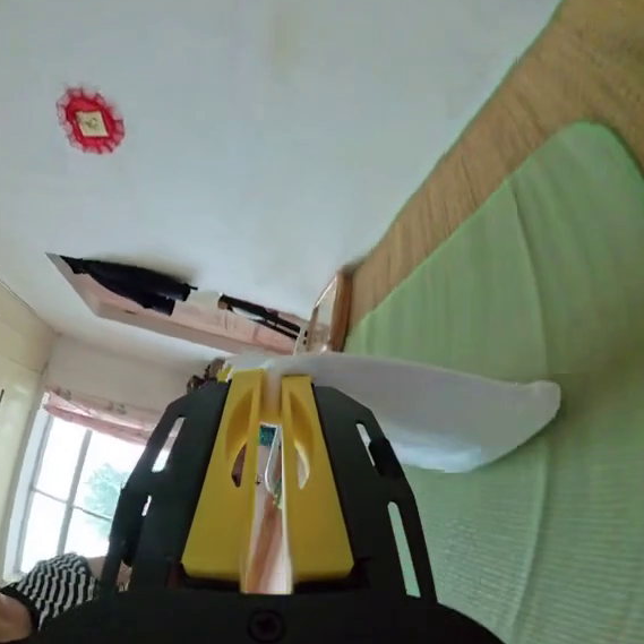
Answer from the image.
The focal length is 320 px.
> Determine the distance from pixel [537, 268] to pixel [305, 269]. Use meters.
1.23
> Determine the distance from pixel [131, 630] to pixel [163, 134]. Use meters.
1.27
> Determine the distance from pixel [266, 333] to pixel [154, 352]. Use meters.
1.69
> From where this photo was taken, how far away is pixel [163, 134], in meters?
0.94
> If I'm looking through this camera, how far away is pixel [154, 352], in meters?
3.40
